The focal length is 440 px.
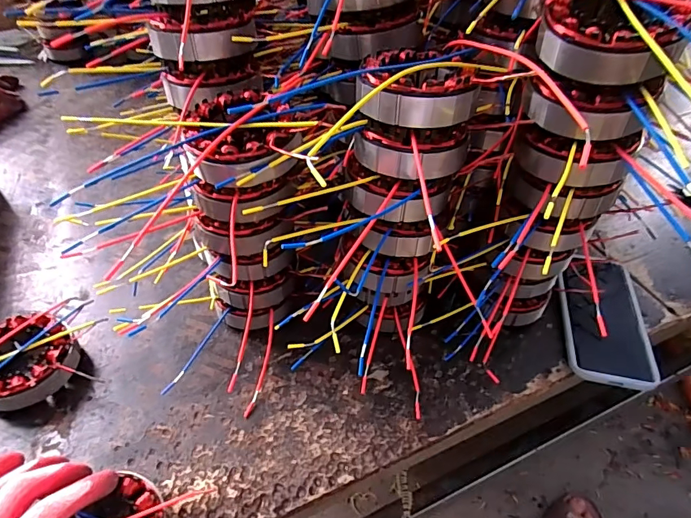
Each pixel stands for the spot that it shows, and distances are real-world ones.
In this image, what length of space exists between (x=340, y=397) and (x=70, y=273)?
0.350m

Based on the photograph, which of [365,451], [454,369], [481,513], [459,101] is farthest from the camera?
[481,513]

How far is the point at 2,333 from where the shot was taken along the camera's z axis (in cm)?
40.7

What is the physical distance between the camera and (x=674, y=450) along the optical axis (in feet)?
2.975

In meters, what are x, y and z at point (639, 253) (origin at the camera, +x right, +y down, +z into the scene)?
(0.371, -0.007, 0.550)

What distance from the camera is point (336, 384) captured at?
422 millimetres

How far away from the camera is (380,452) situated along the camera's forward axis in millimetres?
379

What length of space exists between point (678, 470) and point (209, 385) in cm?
98.0

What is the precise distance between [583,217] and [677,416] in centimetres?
88.9

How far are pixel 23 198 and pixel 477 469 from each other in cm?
81.3

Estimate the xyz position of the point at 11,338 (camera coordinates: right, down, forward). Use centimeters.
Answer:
(-31.0, 7.4, 40.4)

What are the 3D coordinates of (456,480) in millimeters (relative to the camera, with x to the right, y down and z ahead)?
(185, 370, 728)

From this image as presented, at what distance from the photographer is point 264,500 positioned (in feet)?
1.144

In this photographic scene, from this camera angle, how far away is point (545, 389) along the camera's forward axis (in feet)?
1.395

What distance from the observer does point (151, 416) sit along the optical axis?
0.395 meters

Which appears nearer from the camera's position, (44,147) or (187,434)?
(187,434)

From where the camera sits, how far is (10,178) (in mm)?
621

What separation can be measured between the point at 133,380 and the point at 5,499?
148 millimetres

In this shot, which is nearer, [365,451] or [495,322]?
[365,451]

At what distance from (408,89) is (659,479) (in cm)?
100.5

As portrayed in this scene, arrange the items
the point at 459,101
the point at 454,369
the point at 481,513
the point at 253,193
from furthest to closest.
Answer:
the point at 481,513 → the point at 454,369 → the point at 253,193 → the point at 459,101

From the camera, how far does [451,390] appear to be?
42.1 cm
